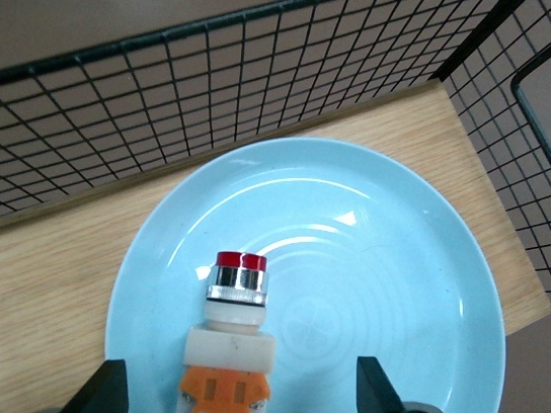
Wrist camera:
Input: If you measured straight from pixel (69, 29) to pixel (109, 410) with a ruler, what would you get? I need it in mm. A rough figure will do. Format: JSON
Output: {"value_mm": 378}
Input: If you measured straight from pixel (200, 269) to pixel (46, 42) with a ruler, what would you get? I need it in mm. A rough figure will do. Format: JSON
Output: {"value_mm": 323}
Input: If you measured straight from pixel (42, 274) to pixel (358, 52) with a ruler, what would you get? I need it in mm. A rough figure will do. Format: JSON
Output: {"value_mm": 372}
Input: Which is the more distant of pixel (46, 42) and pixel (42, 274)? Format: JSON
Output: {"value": "pixel (46, 42)"}
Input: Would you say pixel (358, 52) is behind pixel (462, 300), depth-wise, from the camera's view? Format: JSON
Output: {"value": true}
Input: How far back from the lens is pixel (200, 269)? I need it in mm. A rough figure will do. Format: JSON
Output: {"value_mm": 190}
